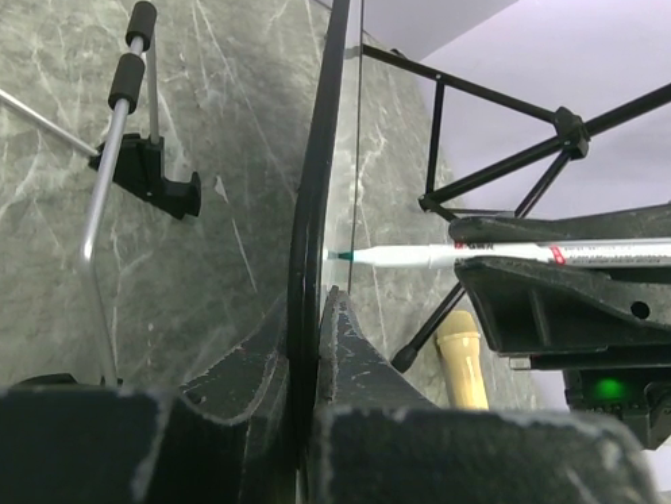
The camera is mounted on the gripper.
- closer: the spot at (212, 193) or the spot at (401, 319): the spot at (212, 193)
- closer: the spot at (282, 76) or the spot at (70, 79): the spot at (70, 79)
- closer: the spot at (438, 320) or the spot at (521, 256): the spot at (521, 256)
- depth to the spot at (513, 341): 9.5 in
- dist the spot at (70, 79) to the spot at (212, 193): 4.8 in
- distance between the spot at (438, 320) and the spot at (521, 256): 13.4 in
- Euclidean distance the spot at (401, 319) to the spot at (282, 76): 11.4 in
